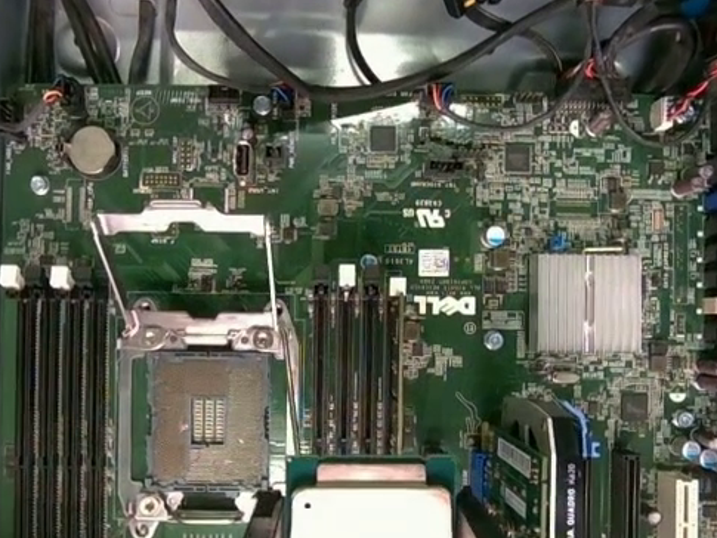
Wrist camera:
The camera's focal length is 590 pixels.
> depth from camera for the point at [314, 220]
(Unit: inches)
~9.9 inches
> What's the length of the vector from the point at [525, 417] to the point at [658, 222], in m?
~0.115 meters
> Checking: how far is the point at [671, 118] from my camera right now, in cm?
~25.5 centimeters
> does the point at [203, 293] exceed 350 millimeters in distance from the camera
No
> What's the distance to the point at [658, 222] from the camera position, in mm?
~260 millimeters
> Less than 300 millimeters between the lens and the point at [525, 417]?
Yes
